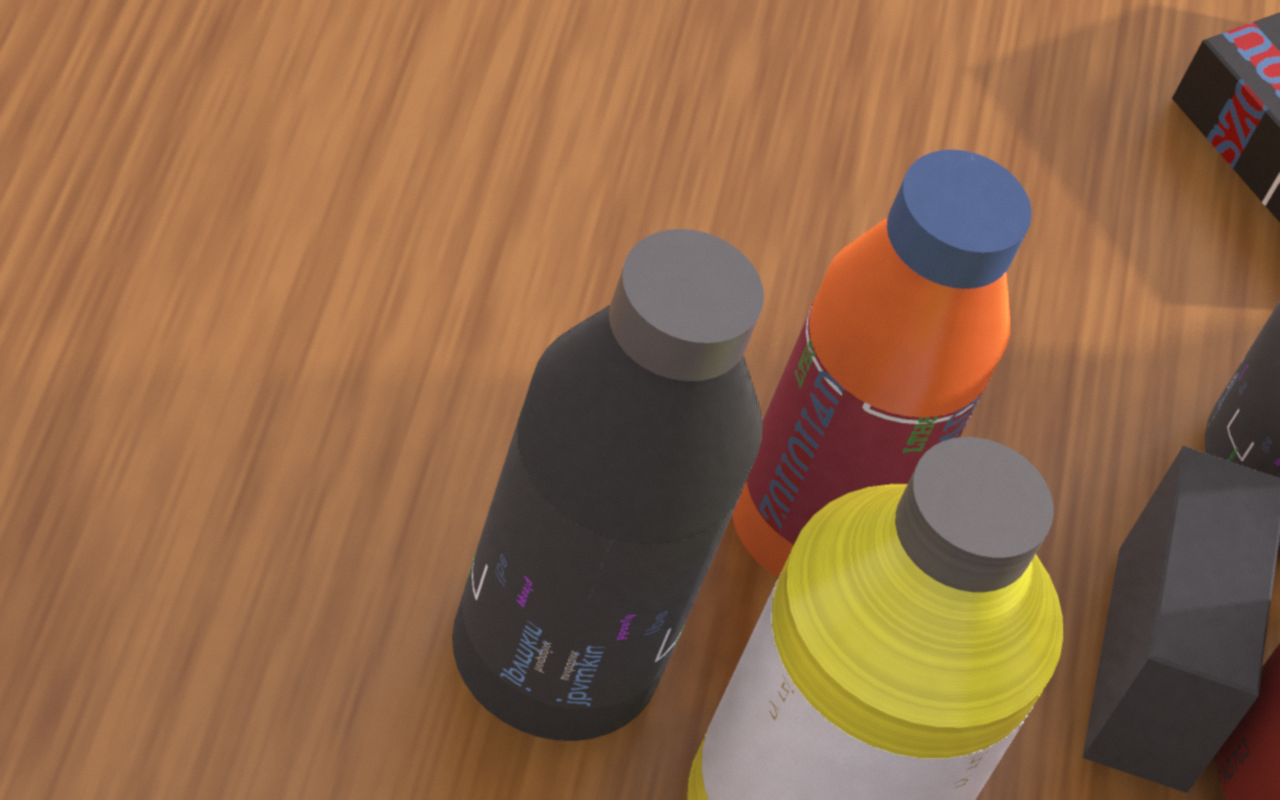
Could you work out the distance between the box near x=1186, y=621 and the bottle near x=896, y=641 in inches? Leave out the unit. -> 4.7
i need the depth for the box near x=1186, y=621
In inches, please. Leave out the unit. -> 28.1
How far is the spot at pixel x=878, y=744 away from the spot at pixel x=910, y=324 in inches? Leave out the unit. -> 4.0
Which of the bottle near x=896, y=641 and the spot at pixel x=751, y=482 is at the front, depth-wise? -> bottle near x=896, y=641
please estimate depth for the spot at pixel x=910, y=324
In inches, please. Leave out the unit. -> 26.8
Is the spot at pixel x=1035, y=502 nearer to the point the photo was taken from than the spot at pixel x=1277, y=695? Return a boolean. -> true
